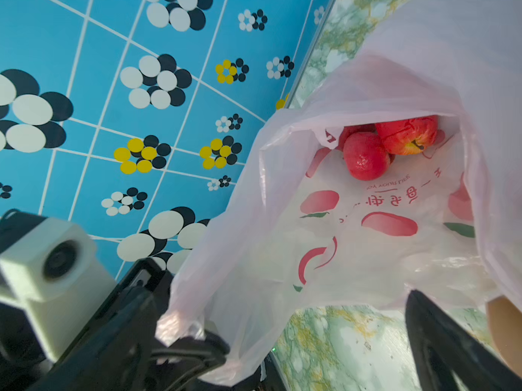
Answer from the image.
[request] Is the red apple at [408, 136] located on the left relative to the gripper in this image?
[reply] no
[request] how far forward must the claw go to be level with the red apple at [408, 136]
[reply] about 19.7 centimeters
